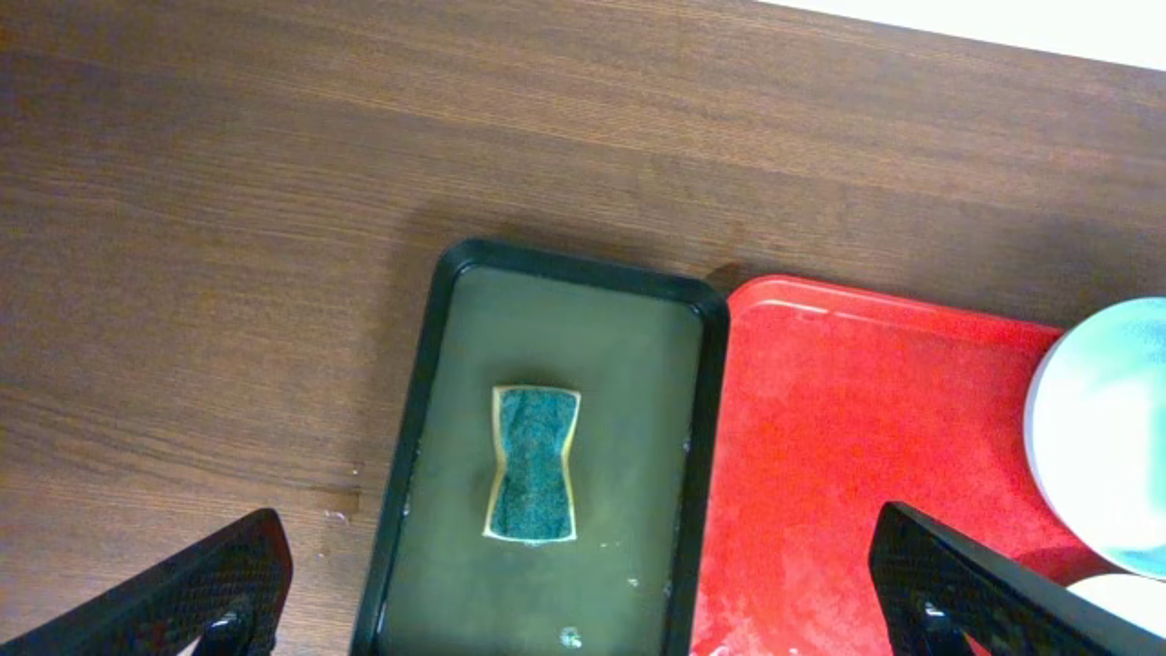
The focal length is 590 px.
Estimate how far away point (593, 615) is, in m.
0.37
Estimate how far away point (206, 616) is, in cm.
7.5
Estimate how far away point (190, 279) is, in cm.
39.2
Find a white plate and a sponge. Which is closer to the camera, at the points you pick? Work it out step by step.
White plate: at (1095, 418), depth ≈ 41.2 cm
Sponge: at (536, 410), depth ≈ 36.2 cm
Comparison: 36.2 < 41.2
Answer: sponge
